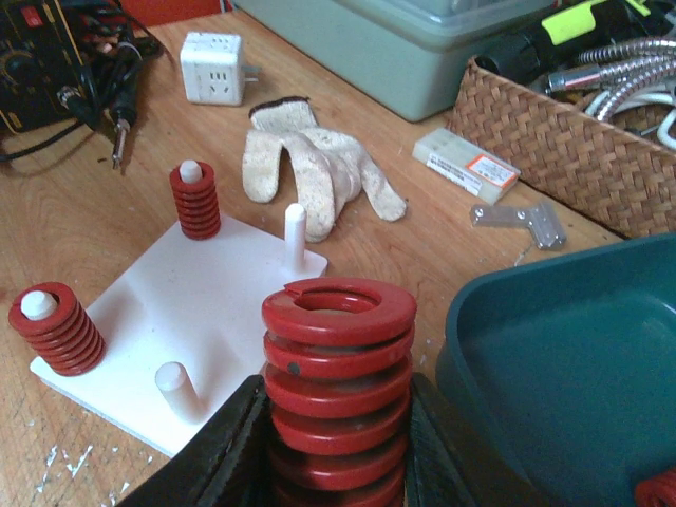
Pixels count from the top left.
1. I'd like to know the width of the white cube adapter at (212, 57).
6.0cm, roughly.
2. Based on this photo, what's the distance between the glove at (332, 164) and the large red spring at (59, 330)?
Estimated: 22.3cm.
